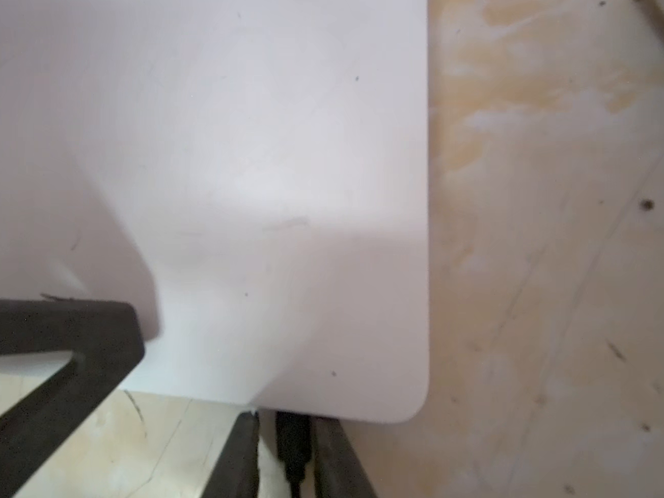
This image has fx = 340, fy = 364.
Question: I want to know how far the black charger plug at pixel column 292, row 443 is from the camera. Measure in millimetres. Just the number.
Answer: 94

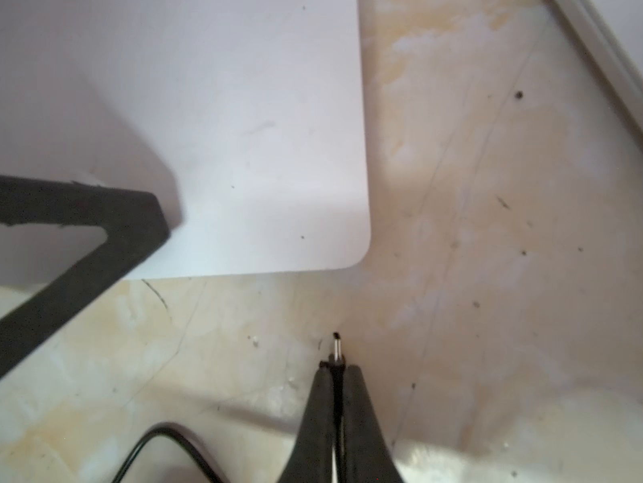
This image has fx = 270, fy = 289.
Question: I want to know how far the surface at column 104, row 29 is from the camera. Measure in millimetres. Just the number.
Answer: 104

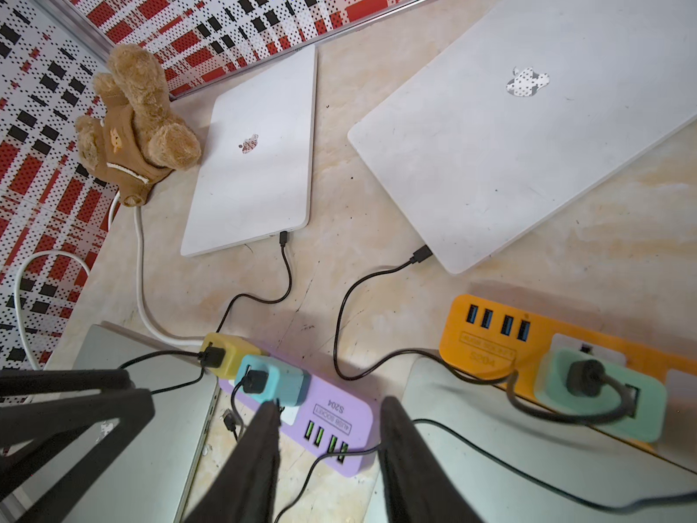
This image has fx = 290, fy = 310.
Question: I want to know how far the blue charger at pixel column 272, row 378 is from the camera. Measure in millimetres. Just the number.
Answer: 212

